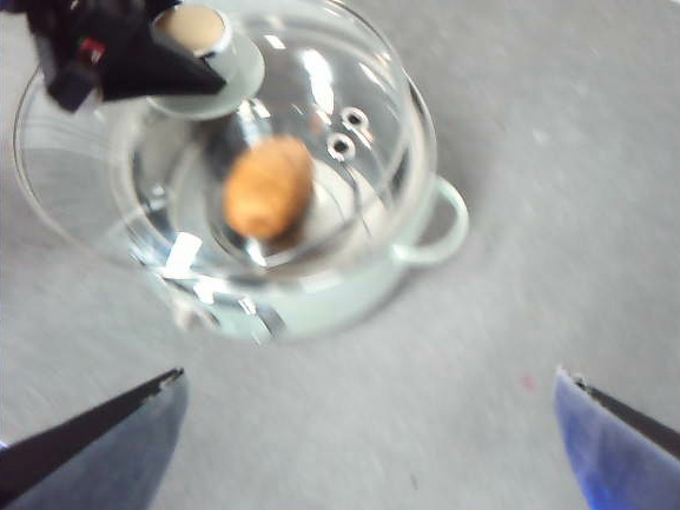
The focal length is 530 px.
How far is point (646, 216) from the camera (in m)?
0.547
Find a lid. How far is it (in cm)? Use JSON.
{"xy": [372, 83], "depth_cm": 42.9}
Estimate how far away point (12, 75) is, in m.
0.555
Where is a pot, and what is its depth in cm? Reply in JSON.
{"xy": [396, 265], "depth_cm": 41.2}
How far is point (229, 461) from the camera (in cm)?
43.9
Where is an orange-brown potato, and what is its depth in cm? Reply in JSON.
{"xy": [268, 187], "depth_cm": 40.9}
